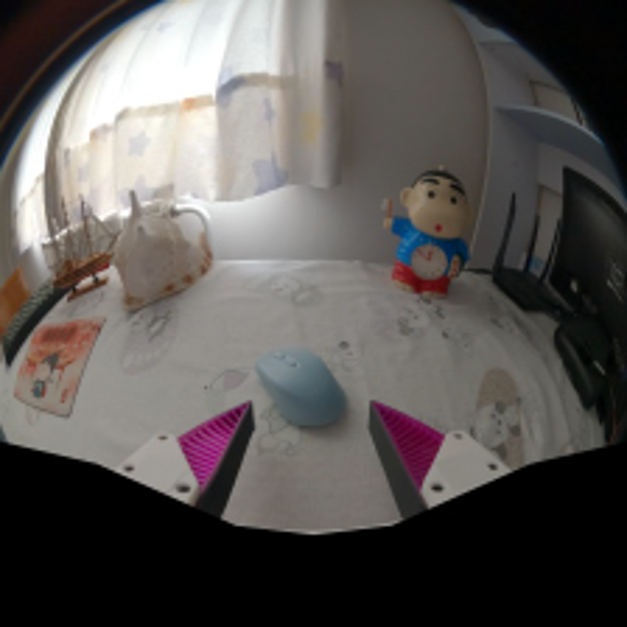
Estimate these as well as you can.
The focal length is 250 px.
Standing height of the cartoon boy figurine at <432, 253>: 19.9 centimeters
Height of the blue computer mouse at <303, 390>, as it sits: 3.5 centimeters
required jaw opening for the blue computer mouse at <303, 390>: 5.4 centimeters
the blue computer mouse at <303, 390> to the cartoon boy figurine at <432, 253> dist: 29.8 centimeters
